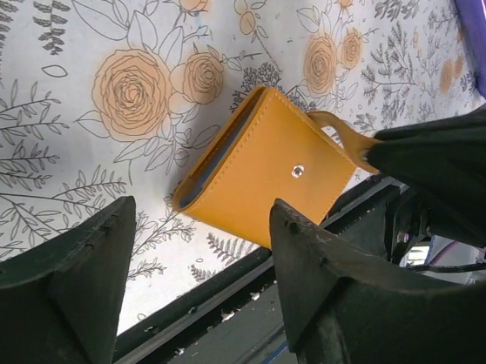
Looking down from my wrist, is the purple cylinder located at (482, 29) off to my left?
=> no
Compute the lateral displacement of the card holder located at (261, 176) from the center of the fingertips.
=> right 31 millimeters
The card holder located at (261, 176) — how far ahead of the fingertips along the approach axis?
=> roughly 35 millimeters
gripper pushed 200 millimeters where it points... still short of the purple cylinder located at (482, 29)?
=> yes
